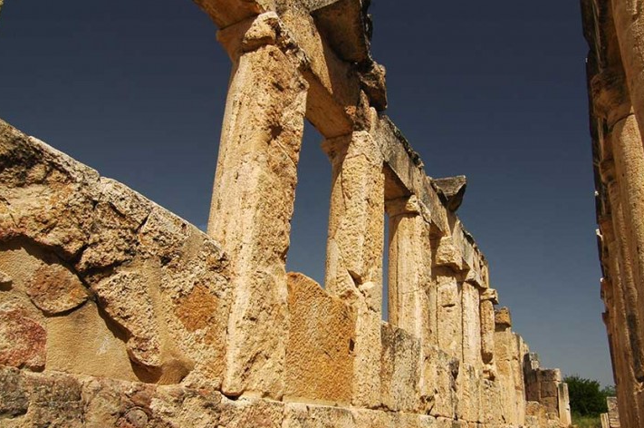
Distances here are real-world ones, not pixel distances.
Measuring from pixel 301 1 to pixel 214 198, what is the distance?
8.26 feet

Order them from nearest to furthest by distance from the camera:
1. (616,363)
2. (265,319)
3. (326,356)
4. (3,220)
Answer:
(3,220)
(265,319)
(326,356)
(616,363)

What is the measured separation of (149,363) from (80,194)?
1.03 metres

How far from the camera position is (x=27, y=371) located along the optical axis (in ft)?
8.44

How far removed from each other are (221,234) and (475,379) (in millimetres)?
7256

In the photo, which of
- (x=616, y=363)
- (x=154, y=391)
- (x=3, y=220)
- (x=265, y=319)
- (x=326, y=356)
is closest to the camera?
(x=3, y=220)

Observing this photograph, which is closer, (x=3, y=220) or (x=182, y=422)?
(x=3, y=220)

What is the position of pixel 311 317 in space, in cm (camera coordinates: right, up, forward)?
(-10, -96, 496)

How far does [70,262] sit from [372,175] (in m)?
4.28

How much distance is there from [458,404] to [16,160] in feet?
25.1

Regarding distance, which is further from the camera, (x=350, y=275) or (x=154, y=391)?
(x=350, y=275)

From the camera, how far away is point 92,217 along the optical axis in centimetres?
298

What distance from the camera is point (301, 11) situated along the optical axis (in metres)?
5.62

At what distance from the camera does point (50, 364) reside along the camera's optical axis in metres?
2.71

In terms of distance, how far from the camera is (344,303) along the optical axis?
5.60 metres

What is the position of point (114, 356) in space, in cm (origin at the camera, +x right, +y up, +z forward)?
(-114, -79, 303)

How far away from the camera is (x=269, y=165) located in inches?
177

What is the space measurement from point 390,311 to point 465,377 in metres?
2.61

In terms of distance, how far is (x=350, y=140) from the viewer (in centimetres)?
655

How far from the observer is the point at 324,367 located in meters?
5.03

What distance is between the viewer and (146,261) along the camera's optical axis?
10.7 feet

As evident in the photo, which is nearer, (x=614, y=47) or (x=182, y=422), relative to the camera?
(x=182, y=422)

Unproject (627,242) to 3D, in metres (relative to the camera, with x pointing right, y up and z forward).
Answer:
(3.74, -0.35, 6.32)
